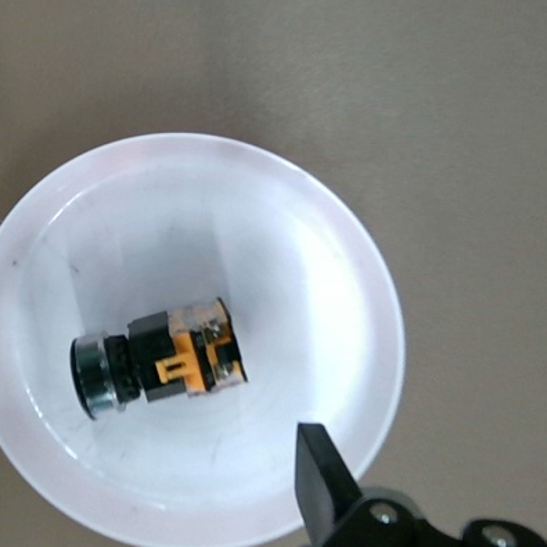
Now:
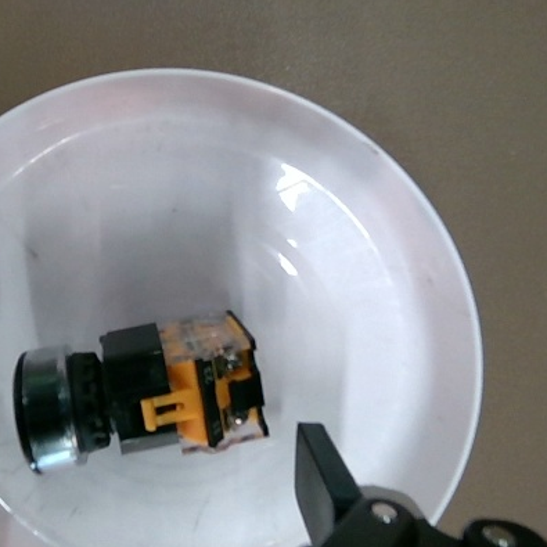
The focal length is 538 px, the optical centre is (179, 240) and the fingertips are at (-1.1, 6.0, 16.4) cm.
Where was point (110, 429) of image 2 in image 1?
[138, 386]
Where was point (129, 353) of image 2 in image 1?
[146, 332]
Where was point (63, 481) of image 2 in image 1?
[112, 430]
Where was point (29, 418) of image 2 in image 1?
[83, 381]
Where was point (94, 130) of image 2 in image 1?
[109, 179]
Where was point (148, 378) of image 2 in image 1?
[160, 347]
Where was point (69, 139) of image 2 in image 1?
[93, 186]
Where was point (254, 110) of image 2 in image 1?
[219, 155]
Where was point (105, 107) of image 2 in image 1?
[115, 162]
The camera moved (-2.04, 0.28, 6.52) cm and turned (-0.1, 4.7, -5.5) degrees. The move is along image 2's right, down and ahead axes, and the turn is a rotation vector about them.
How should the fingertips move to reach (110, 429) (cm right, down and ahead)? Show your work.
Same point in image 1: (138, 386)
Lens distortion: small
Without the rotation = (138, 386) rotated by (0.1, -4.7, 5.5) degrees = (79, 380)
Shift in y = 380 - 429 = -49 px
Pixels from centre = 380 - 240 = 140 px
Depth = (focal length * move down - pixels from centre * move ahead) / shift = (538 * 0.28 - 140 * 6.52) / (-49) = (150.64 - 912.8) / (-49) = -762.16 / (-49) = 15.6 cm
Right of the camera = (x - centre x) * depth / focal length = (110 - 179) * 15.6 / 538 = -2.0 cm
Down from the camera = (y - centre y) * depth / focal length = (429 - 240) * 15.6 / 538 = 5.5 cm
From the fingertips = (right, down, depth) - fingertips = (-2.0, 5.5, 15.6) - (-1.1, 6.0, 16.4) = (-0.9, -0.5, -0.8) cm
Would closing now pinch that exact spot? yes
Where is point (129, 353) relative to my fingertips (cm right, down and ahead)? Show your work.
Same point in image 1: (146, 332)
Lens distortion: small
Without the rotation = (146, 332) rotated by (0.1, -4.7, 5.5) degrees = (93, 326)
Shift in x = 93 - 129 = -36 px
Pixels from centre = 93 - 179 = -86 px
Depth = (focal length * move right - pixels from centre * move ahead) / shift = (538 * (-2.04) - (-86) * 6.52) / (-36) = (-1097.52 - (-560.72)) / (-36) = -536.8 / (-36) = 14.9 cm
Right of the camera = (x - centre x) * depth / focal length = (129 - 179) * 14.9 / 538 = -1.4 cm
Down from the camera = (y - centre y) * depth / focal length = (353 - 240) * 14.9 / 538 = 3.1 cm
From the fingertips = (right, down, depth) - fingertips = (-1.4, 3.1, 14.9) - (-1.1, 6.0, 16.4) = (-0.3, -2.9, -1.5) cm
Would closing now pinch that exact spot? no
